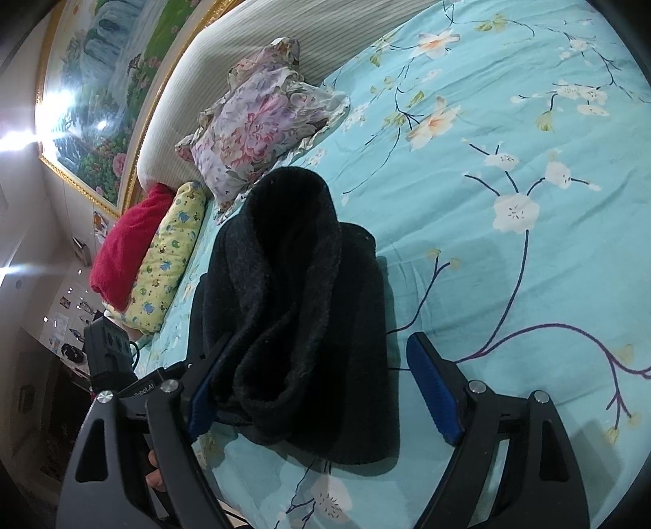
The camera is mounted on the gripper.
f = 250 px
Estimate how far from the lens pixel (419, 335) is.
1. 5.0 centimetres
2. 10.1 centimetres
2.
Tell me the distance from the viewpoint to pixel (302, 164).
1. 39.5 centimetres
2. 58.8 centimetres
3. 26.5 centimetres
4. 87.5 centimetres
1.
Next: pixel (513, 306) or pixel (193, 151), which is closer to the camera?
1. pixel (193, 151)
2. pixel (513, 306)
2.
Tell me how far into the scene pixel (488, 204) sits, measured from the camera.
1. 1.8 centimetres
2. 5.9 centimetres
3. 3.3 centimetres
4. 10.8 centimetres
4.
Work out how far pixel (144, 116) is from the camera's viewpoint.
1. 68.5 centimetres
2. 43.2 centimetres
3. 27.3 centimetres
1.
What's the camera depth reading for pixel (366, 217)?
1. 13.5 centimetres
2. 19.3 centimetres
2.
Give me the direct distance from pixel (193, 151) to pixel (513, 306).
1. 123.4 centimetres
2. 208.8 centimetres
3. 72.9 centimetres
3.
